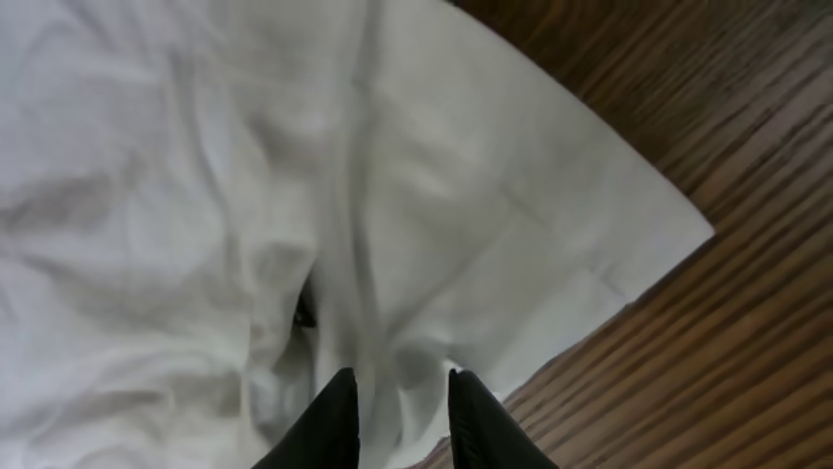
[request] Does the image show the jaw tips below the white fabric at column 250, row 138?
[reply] Yes.
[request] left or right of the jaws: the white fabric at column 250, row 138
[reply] Easy: left.
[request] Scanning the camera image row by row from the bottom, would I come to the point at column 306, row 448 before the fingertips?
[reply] Yes.
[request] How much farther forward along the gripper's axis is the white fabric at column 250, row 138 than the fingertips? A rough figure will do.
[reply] Looks like 4 cm.
